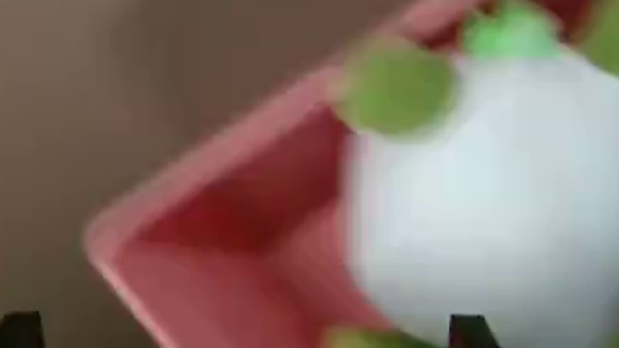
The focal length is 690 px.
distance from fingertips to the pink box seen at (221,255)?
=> 15.4cm
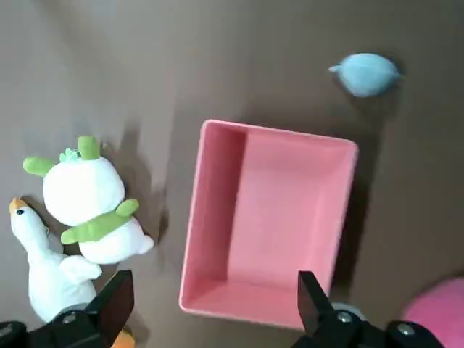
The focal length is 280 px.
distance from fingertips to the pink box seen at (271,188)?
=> 39.0cm
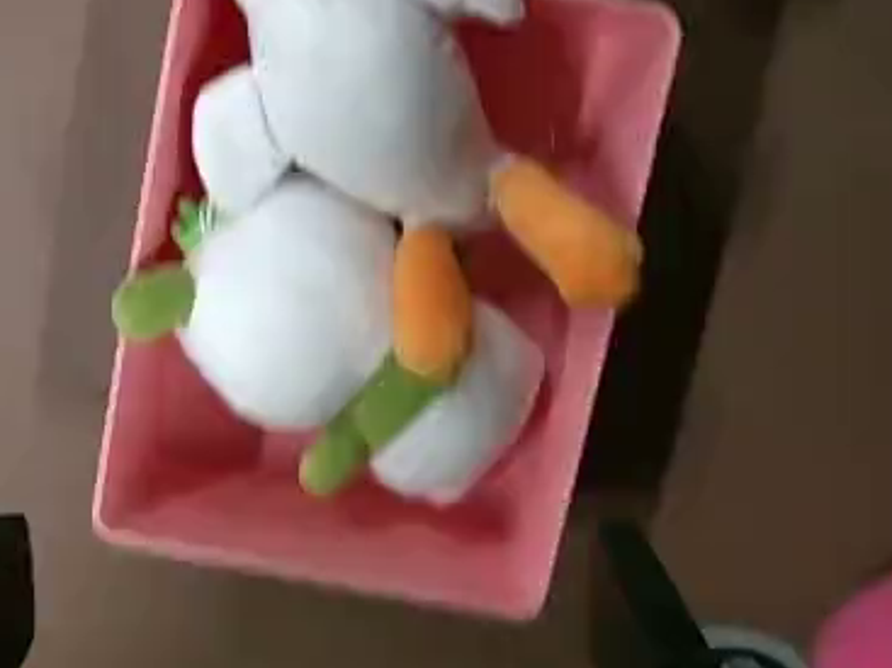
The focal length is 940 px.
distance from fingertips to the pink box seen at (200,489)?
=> 41.2cm
